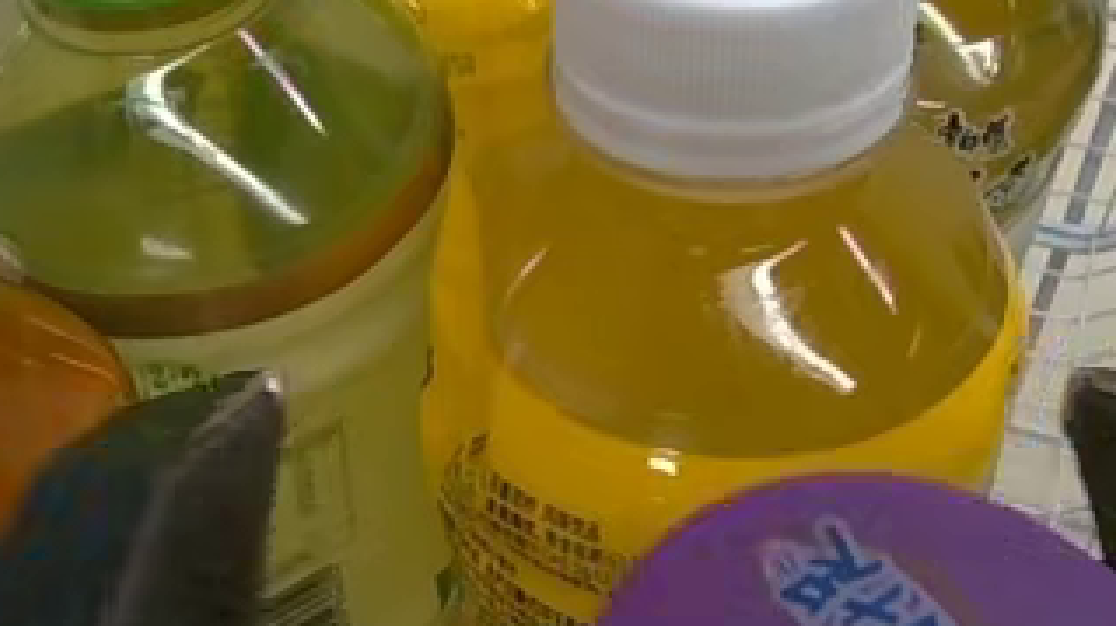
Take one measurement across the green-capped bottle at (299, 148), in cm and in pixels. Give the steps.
Actual span: about 5.1 cm
Edge pixels: (42, 288), (439, 73)
Span in pixels = sqrt((439 - 42)^2 + (288 - 73)^2) = 451 px
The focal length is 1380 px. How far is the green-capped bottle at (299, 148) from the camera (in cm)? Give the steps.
Distance = focal length * actual span / span in pixels = 1380 * 5.1 / 451 = 15.6 cm
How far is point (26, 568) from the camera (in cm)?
7.4
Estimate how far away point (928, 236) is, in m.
0.13
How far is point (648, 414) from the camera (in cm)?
12.4
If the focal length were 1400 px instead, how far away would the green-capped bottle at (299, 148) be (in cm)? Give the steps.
Distance = focal length * actual span / span in pixels = 1400 * 5.1 / 451 = 15.8 cm
